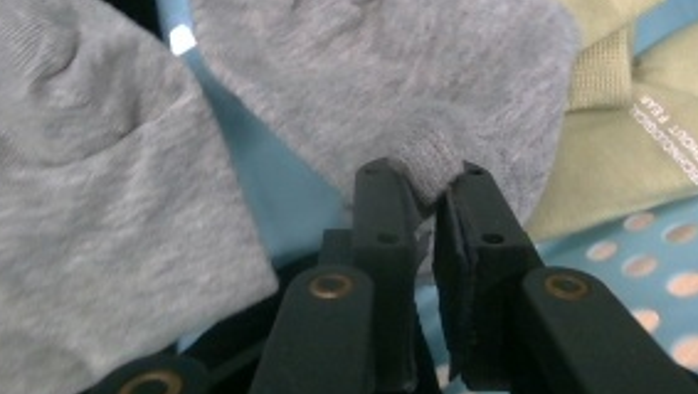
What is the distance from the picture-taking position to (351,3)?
0.410 ft

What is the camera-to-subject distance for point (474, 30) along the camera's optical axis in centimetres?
12.5

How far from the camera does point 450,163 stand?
0.108 m

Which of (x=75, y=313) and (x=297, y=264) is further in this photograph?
(x=297, y=264)

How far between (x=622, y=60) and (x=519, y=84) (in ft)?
0.160

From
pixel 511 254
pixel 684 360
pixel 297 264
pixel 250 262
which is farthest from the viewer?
pixel 297 264

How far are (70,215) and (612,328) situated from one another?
4.37 inches

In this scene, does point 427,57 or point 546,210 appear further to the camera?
point 546,210

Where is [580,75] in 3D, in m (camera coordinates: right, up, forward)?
(0.067, 0.035, 0.151)

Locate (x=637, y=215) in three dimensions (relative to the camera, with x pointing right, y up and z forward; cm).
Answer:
(8.6, -0.6, 15.7)

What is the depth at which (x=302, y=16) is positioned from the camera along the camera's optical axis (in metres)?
0.124

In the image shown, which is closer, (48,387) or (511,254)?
(511,254)

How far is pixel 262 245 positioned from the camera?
0.133 metres

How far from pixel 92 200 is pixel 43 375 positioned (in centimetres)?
3.9

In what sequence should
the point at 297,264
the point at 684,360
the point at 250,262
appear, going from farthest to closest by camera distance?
1. the point at 297,264
2. the point at 250,262
3. the point at 684,360

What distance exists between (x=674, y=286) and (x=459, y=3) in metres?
0.085

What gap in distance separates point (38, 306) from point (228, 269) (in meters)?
0.041

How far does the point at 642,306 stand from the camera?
127mm

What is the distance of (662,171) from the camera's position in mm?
146

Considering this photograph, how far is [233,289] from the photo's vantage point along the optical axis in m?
0.131

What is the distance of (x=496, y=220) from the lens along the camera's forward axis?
0.279 feet

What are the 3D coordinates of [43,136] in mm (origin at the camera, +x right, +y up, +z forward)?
(-67, 13, 120)

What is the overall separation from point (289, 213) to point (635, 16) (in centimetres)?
11.2
